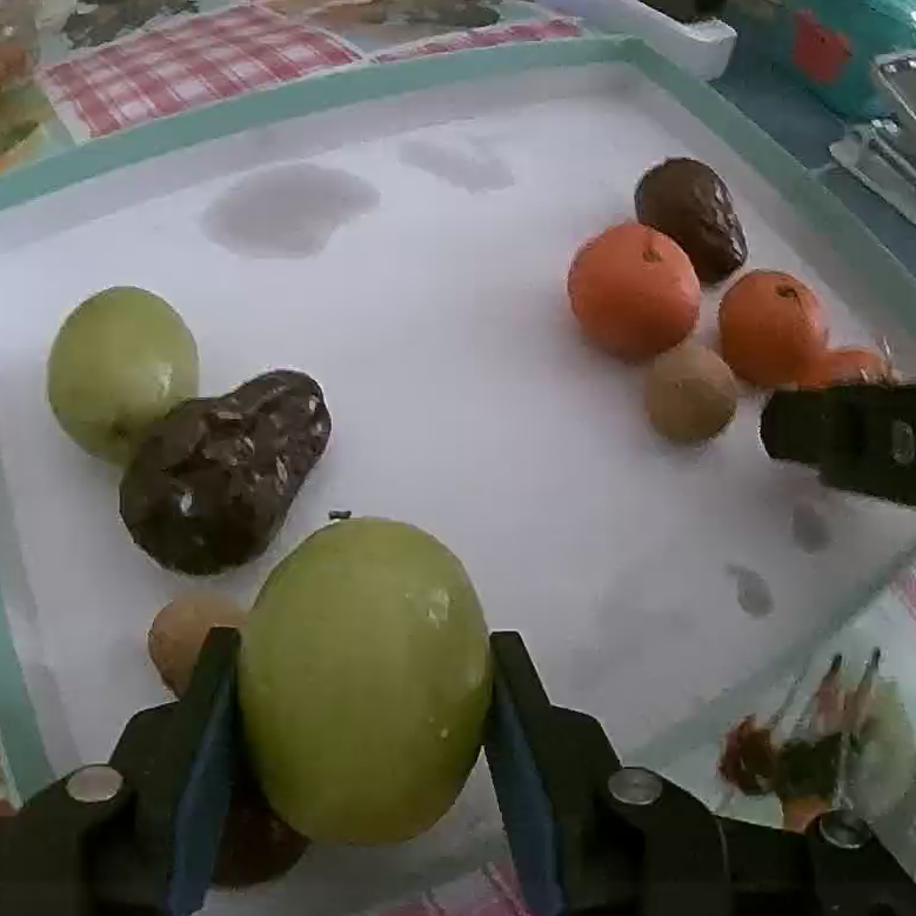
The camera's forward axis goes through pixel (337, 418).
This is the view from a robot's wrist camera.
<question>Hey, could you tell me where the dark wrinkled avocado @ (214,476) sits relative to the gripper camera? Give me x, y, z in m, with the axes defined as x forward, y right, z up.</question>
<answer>(0.147, -0.029, -0.004)</answer>
